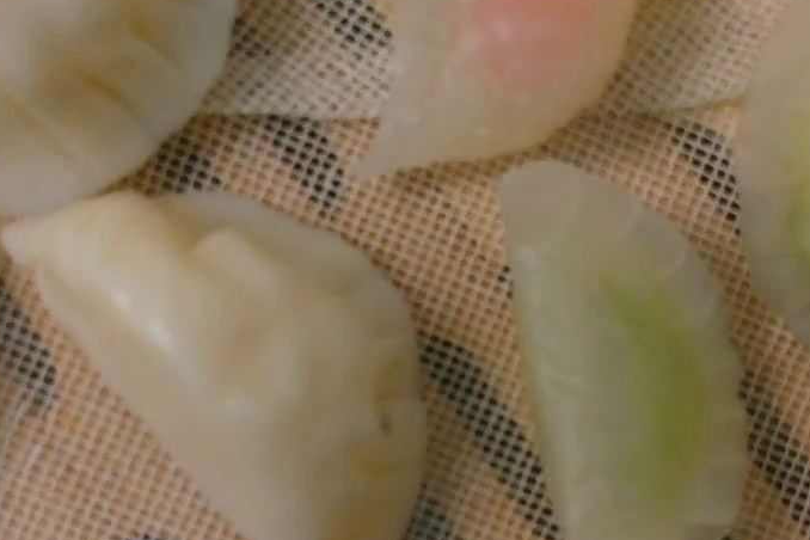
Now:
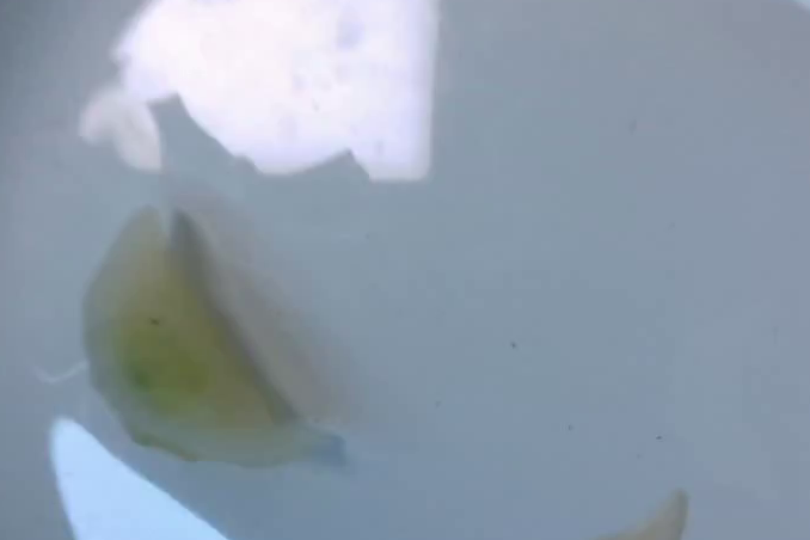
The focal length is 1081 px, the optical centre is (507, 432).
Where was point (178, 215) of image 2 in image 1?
out of view
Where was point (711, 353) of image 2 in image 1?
out of view
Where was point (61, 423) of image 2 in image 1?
out of view
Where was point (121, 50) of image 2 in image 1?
out of view
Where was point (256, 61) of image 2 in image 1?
out of view
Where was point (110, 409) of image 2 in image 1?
out of view
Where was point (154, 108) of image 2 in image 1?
out of view
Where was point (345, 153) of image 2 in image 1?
out of view
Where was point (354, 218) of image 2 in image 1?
out of view
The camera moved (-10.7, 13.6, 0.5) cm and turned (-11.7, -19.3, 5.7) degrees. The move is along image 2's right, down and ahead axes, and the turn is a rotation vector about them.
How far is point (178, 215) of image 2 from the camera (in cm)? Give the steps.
In image 1: out of view, so can't triangulate
Depth ~ 23.3 cm
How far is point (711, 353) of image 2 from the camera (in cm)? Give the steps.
In image 1: out of view, so can't triangulate
Depth ~ 20.5 cm
